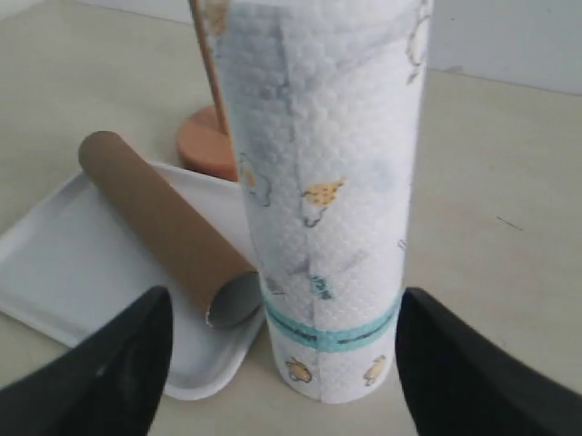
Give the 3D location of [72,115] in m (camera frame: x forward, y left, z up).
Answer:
(0.585, 0.281, 0.108)

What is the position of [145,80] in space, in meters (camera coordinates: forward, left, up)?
(0.642, 0.206, 0.170)

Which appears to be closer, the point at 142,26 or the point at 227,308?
the point at 227,308

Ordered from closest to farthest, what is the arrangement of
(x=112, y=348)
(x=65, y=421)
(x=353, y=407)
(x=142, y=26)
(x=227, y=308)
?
(x=65, y=421) < (x=112, y=348) < (x=353, y=407) < (x=227, y=308) < (x=142, y=26)

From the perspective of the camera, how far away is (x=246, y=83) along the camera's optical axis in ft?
0.50

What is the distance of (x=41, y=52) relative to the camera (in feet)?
2.46

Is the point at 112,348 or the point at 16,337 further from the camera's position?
the point at 16,337

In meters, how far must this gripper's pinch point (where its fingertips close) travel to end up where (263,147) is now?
0.07

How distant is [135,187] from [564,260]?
13.90 inches

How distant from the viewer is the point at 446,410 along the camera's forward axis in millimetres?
89

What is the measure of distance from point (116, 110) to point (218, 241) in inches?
13.25

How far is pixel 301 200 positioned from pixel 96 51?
26.89 inches

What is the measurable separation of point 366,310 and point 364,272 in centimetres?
3.0

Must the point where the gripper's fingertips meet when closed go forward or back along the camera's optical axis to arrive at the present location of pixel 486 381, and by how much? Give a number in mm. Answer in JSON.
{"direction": "back", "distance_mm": 45}

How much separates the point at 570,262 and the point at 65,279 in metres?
0.41

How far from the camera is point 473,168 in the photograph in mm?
443

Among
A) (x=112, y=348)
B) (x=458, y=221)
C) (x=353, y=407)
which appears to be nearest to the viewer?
(x=112, y=348)

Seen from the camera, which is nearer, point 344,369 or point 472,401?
point 472,401

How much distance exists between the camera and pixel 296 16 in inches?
5.12

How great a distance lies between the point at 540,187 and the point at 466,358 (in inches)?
15.34

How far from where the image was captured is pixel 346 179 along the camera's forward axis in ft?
0.56

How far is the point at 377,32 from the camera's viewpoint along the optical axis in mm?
137

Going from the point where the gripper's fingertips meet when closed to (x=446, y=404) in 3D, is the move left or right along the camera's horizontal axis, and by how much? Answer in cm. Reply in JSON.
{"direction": "right", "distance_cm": 3.1}

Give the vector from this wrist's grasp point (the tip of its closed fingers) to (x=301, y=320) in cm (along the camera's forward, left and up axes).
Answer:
(11.5, -0.7, -3.1)

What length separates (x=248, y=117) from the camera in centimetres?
16.2

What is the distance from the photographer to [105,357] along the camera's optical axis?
0.08 meters

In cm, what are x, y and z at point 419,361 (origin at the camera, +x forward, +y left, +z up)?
(10.2, -2.9, -3.7)
